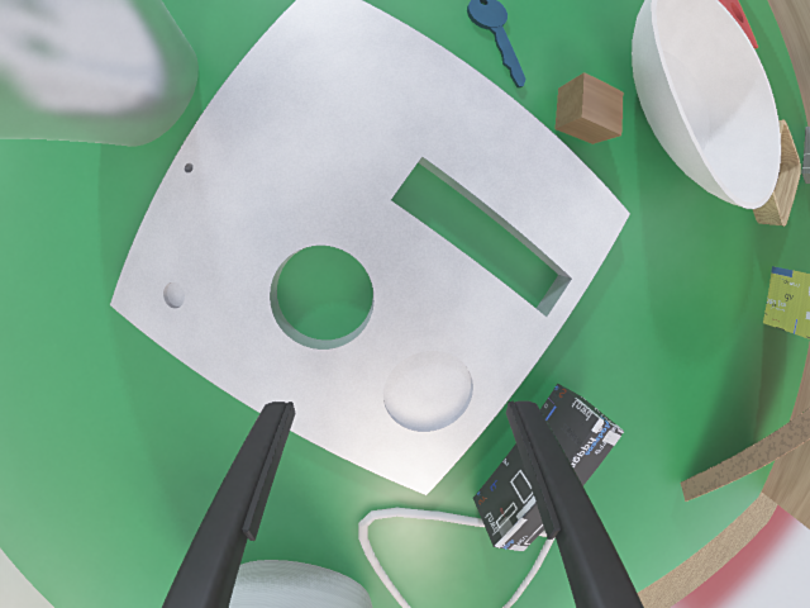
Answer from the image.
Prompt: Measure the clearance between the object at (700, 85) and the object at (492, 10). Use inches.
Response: 2.1

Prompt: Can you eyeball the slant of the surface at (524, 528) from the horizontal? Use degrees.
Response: 1

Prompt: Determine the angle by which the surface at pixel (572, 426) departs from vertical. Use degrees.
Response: 0

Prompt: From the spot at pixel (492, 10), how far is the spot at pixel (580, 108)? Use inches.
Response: 2.4

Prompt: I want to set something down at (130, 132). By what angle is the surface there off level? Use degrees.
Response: 84

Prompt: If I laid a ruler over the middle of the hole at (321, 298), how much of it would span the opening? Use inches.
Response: 1.5

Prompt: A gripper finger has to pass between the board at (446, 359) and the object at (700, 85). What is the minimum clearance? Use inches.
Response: 1.4

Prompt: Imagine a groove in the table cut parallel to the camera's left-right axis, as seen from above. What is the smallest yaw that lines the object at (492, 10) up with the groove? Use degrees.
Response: 62

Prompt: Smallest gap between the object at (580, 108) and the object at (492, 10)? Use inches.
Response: 0.7

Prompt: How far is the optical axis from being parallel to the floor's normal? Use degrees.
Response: 14

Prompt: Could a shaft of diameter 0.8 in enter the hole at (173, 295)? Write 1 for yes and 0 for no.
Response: 0

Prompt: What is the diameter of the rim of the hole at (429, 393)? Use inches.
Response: 1.5

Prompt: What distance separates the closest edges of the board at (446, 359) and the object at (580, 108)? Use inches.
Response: 0.4

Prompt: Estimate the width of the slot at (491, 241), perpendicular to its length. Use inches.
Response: 0.8

